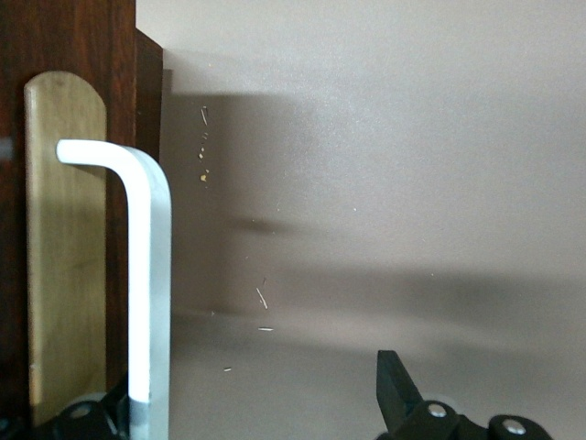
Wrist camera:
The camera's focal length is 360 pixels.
the handle bar at x=147, y=293 lateral side: left
up/down move to align with the handle bar at x=147, y=293 (tool frame): 46 mm up
